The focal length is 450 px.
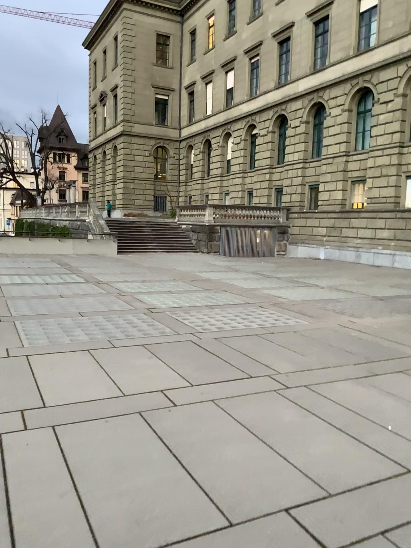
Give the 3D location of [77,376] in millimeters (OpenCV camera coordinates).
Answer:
(-1326, 1131, 4723)

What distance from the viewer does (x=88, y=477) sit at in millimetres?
3004

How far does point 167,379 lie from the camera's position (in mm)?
4875

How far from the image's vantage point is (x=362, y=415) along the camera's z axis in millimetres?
4203

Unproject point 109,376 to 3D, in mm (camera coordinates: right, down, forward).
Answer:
(-1008, 1148, 4797)

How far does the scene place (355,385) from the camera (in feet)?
16.3

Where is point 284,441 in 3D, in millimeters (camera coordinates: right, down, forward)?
(642, 1388, 3645)

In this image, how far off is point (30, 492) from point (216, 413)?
177 cm

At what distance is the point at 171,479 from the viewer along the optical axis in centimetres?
302

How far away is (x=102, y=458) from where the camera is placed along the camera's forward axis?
326 cm

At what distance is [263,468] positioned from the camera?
10.5ft

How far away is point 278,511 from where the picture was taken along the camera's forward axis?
8.96ft

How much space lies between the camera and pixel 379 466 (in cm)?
332

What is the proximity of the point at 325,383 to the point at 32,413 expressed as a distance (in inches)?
119
